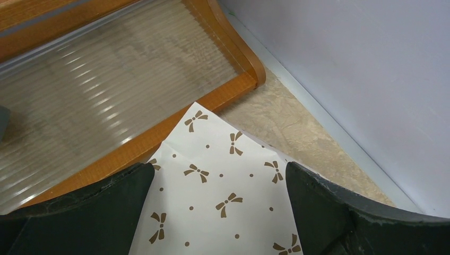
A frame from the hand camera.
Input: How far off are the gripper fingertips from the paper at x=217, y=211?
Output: 3 centimetres
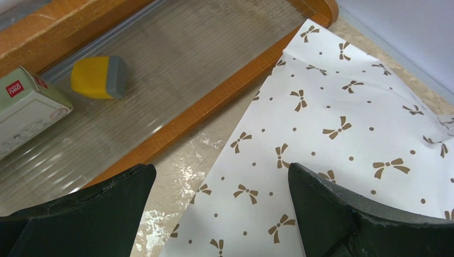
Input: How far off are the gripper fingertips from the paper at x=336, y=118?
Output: 9 centimetres
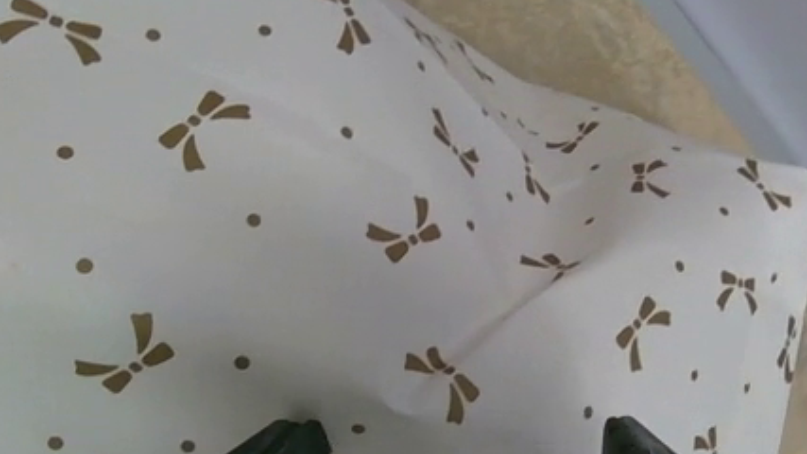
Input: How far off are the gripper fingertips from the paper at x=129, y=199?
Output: 8 centimetres
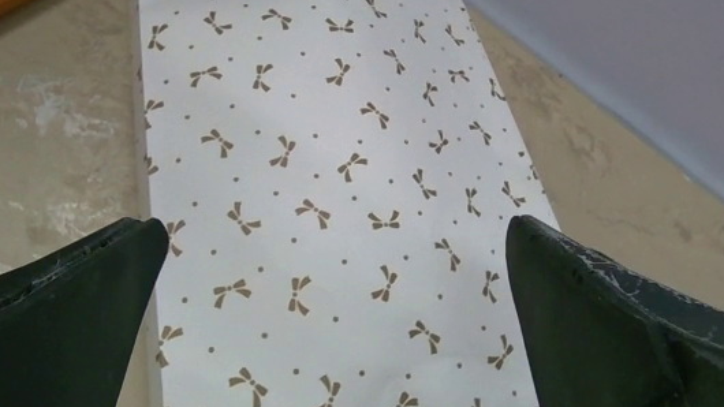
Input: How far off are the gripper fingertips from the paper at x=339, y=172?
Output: 17 centimetres
